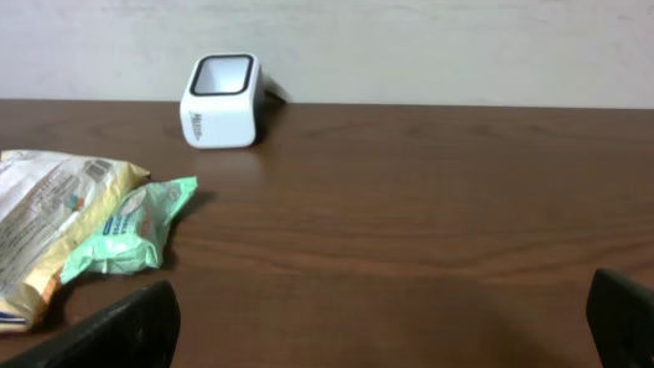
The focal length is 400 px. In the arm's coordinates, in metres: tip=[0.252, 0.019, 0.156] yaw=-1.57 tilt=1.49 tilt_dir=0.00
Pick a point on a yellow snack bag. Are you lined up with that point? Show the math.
Yellow snack bag: pixel (39, 224)
Where the gripper would land if it went straight down: below the picture
Error right in the picture ~ -0.267 m
Error up in the picture ~ 0.183 m
Picture right, in the arm's axes = (cos(yaw), sin(yaw)) = (cos(-1.57), sin(-1.57)) = (0.001, -1.000)
Picture up, in the arm's axes = (-sin(yaw), cos(yaw)) = (1.000, 0.001)
Move = error right * picture right + error up * picture up = -0.267 * (0.001, -1.000) + 0.183 * (1.000, 0.001) = (0.183, 0.267) m
Target = tip + move = (0.252, 0.019) + (0.183, 0.267) = (0.435, 0.286) m
Distance to move = sqrt(0.183**2 + 0.267**2) = 0.324 m
Lined up (within 0.02 m)? 0.324 >= 0.02, so no
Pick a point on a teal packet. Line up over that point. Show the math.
Teal packet: pixel (129, 231)
Where the gripper would land if it went straight down: below the picture
Error right in the picture ~ -0.196 m
Error up in the picture ~ 0.181 m
Picture right, in the arm's axes = (cos(yaw), sin(yaw)) = (cos(-1.57), sin(-1.57)) = (0.001, -1.000)
Picture up, in the arm's axes = (-sin(yaw), cos(yaw)) = (1.000, 0.001)
Move = error right * picture right + error up * picture up = -0.196 * (0.001, -1.000) + 0.181 * (1.000, 0.001) = (0.181, 0.196) m
Target = tip + move = (0.252, 0.019) + (0.181, 0.196) = (0.433, 0.215) m
Distance to move = sqrt(0.181**2 + 0.196**2) = 0.267 m
Lined up to begin with (within 0.02 m)? 0.267 >= 0.02, so no
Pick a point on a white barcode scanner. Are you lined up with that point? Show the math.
White barcode scanner: pixel (222, 102)
Where the gripper would land if it went straight down: below the picture
Error right in the picture ~ -0.183 m
Error up in the picture ~ 0.380 m
Picture right, in the arm's axes = (cos(yaw), sin(yaw)) = (cos(-1.57), sin(-1.57)) = (0.001, -1.000)
Picture up, in the arm's axes = (-sin(yaw), cos(yaw)) = (1.000, 0.001)
Move = error right * picture right + error up * picture up = -0.183 * (0.001, -1.000) + 0.380 * (1.000, 0.001) = (0.380, 0.183) m
Target = tip + move = (0.252, 0.019) + (0.380, 0.183) = (0.632, 0.202) m
Distance to move = sqrt(0.380**2 + 0.183**2) = 0.422 m
Lined up (within 0.02 m)? 0.422 >= 0.02, so no
